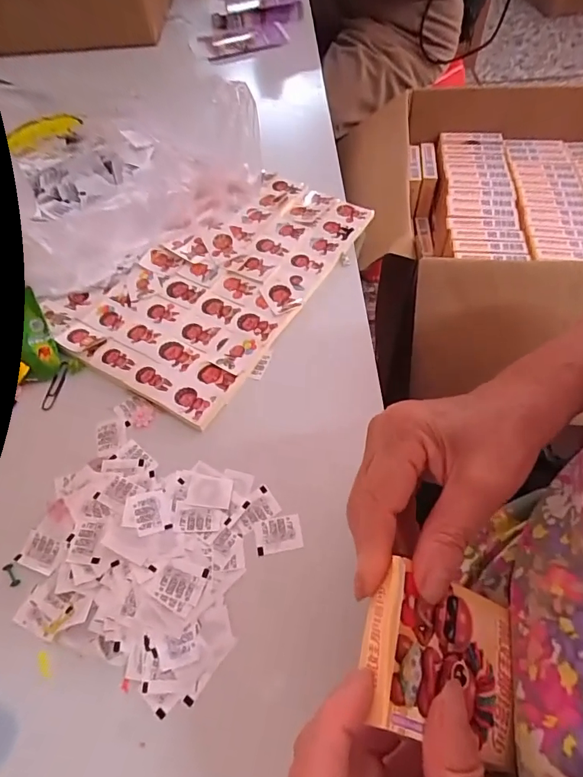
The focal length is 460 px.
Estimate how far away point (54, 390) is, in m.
0.385
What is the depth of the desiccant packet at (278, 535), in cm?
31.4
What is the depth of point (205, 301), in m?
0.434
